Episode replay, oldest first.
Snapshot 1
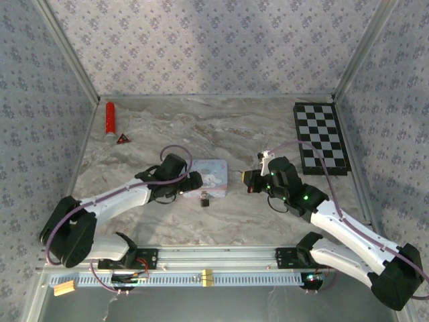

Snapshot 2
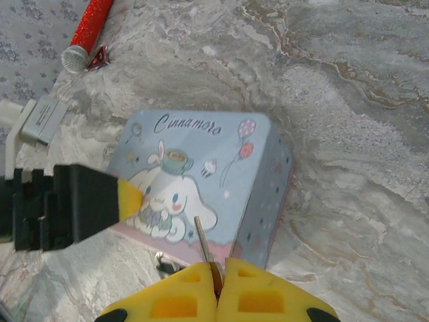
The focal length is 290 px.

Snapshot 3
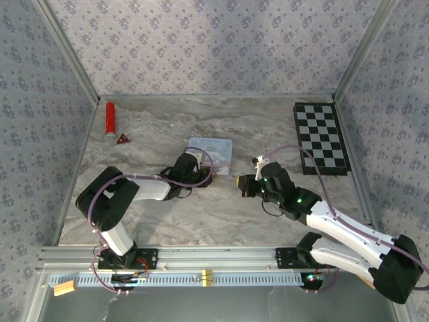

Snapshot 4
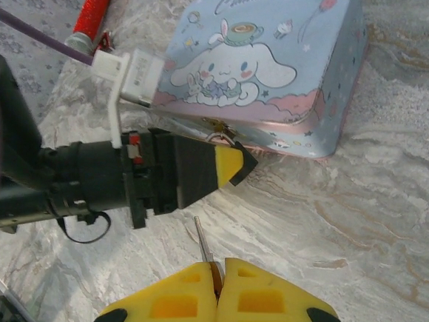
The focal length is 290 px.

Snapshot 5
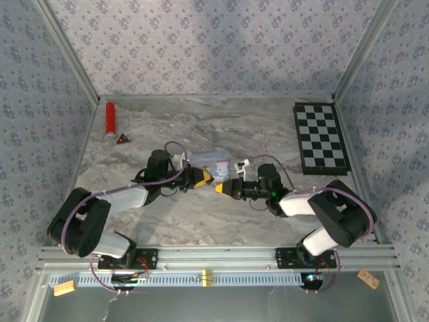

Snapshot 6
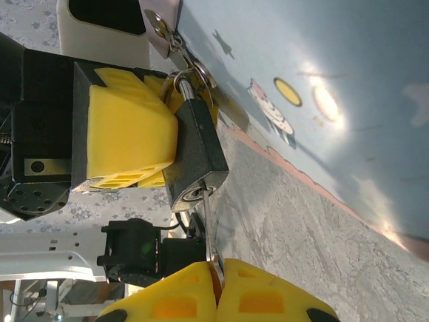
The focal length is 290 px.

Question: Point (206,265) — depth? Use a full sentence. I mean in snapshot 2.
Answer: From where the picture was taken, point (206,265) is about 8.6 centimetres away.

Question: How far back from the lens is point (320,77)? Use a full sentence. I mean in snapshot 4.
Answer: The camera sees point (320,77) at a depth of 19.0 centimetres.

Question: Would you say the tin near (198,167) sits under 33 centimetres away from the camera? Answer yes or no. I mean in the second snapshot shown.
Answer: Yes

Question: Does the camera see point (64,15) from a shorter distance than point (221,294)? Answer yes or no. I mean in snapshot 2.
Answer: No

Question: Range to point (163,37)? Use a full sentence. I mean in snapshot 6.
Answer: The range from the camera to point (163,37) is 10.6 centimetres.

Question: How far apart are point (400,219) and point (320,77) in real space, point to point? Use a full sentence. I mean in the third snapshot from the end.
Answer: Taking depth into account, point (400,219) and point (320,77) are 11.3 centimetres apart.

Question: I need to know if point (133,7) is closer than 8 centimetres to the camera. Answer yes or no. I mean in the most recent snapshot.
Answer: No

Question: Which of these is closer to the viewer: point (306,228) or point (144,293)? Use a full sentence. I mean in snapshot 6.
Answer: Of point (306,228) and point (144,293), the camera is closer to point (144,293).

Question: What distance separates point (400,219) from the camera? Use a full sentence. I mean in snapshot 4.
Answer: Along the camera's viewing axis, point (400,219) is 19.9 centimetres out.

